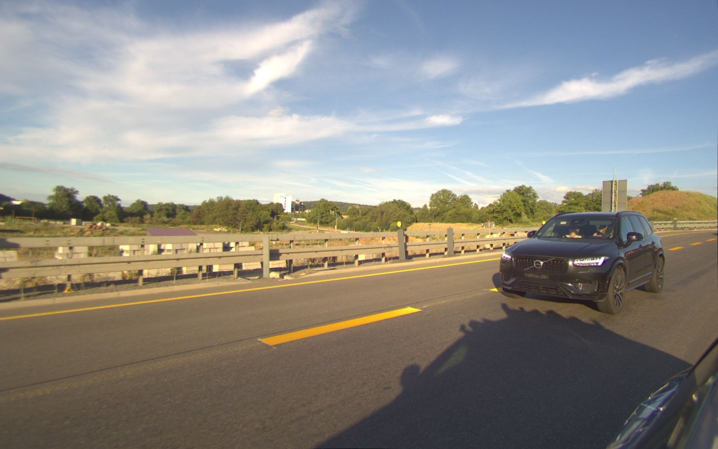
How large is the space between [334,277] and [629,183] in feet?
119

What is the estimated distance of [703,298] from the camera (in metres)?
7.42

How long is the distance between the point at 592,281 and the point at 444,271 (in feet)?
17.4

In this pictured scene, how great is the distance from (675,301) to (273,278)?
8.75 metres

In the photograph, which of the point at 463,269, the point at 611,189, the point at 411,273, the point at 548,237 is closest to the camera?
the point at 548,237

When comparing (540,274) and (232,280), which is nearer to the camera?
(540,274)

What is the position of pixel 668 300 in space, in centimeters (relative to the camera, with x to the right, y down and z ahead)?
(605, 149, 714)

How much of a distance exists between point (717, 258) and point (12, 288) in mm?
23430

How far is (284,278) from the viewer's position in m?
10.5

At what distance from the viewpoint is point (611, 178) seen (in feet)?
117

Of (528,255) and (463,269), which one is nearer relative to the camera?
(528,255)

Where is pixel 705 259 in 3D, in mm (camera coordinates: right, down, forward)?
(13851, 1472, 14661)

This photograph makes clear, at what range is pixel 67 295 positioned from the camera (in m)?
7.05

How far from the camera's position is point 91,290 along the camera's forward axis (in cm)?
767

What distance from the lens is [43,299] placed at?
6.69 m

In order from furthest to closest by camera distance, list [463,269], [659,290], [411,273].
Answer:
[463,269], [411,273], [659,290]

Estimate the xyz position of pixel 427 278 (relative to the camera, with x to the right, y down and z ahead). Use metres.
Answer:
(1.94, 1.48, 9.87)

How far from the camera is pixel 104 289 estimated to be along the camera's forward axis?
25.7 ft

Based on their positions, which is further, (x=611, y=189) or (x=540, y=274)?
(x=611, y=189)

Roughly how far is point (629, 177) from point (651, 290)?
1300 inches

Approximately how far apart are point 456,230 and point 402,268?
5584 mm

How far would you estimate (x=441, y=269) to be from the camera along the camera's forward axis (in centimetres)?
1161

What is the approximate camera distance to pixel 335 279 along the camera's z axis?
32.1ft
